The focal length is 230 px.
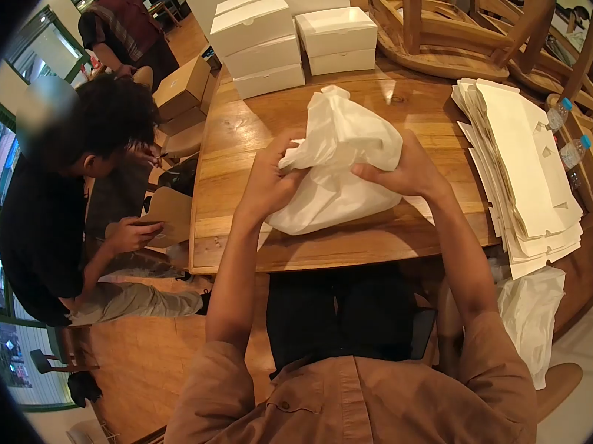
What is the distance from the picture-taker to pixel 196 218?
446mm

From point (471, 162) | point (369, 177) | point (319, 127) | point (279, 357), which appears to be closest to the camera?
point (319, 127)

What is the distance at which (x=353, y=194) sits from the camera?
0.303m

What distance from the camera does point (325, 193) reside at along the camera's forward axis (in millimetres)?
312

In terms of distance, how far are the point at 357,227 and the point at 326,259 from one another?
75 millimetres

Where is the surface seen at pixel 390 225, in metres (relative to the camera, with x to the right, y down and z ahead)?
(0.161, 0.007, 0.368)

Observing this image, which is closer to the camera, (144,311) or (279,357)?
(279,357)

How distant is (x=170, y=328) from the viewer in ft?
3.932

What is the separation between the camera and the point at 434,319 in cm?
54.1

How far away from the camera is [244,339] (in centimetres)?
34.6

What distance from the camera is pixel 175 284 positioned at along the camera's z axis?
1235 millimetres

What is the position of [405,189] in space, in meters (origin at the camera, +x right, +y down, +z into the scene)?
(0.133, -0.040, 0.256)

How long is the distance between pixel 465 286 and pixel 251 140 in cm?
49.2

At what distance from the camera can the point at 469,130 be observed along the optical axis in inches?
13.66

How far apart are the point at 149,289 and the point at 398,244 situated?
2.971 feet

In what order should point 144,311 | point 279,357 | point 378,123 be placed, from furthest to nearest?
point 144,311 > point 279,357 > point 378,123

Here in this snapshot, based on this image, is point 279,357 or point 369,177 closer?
point 369,177

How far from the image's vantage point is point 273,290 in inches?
24.36

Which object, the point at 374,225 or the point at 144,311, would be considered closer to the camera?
the point at 374,225

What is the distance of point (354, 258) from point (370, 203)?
0.336 feet

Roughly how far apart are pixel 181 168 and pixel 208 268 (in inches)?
20.71

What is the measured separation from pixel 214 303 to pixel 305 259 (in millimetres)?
163

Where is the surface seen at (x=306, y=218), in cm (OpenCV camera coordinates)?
(1.4, -0.5, 31.7)
